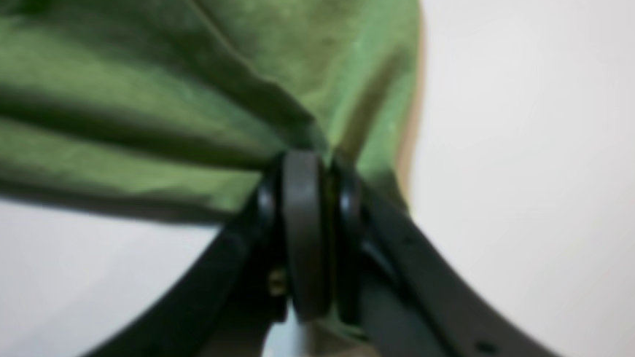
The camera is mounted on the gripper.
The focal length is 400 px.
Distance (point column 423, row 295, point column 411, row 274) (millimetres)	6
camera proximity point column 411, row 274 vs point column 439, row 132	point column 411, row 274
point column 36, row 220 distance from lens (millimetres)	147
